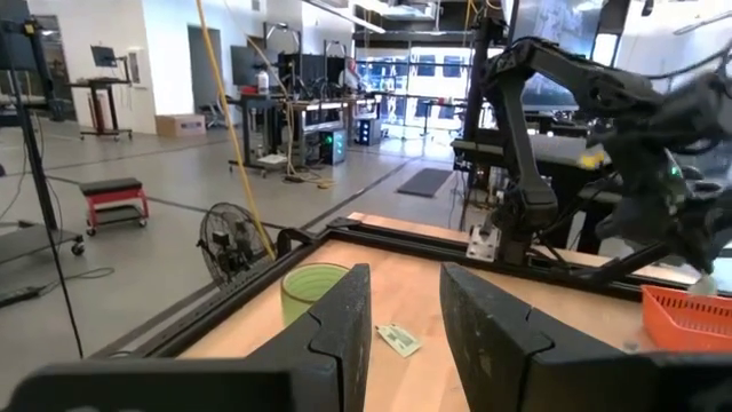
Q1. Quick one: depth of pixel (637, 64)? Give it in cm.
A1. 467.6 cm

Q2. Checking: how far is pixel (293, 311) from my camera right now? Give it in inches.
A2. 15.2 in

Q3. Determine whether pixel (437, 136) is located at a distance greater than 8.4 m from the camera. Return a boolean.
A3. False

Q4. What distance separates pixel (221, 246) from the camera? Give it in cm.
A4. 179.2 cm

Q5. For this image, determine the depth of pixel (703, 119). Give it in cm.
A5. 38.2 cm

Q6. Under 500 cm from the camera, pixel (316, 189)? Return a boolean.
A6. True

